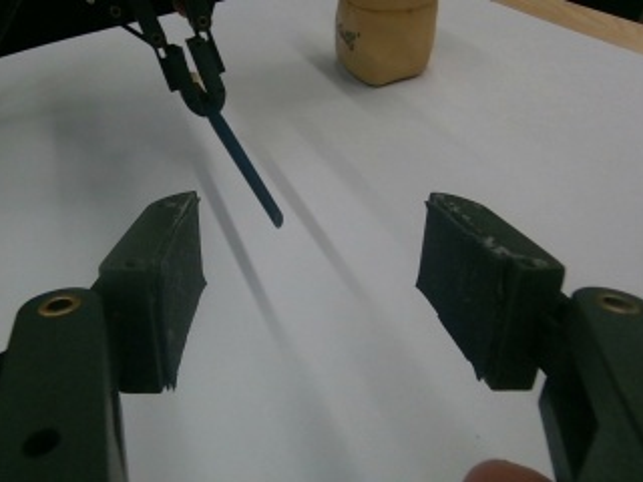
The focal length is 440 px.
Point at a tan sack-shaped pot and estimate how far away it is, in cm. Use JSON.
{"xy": [384, 27], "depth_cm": 31.1}
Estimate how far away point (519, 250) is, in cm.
8.0
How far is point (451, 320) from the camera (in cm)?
9.6
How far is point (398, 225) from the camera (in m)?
0.241
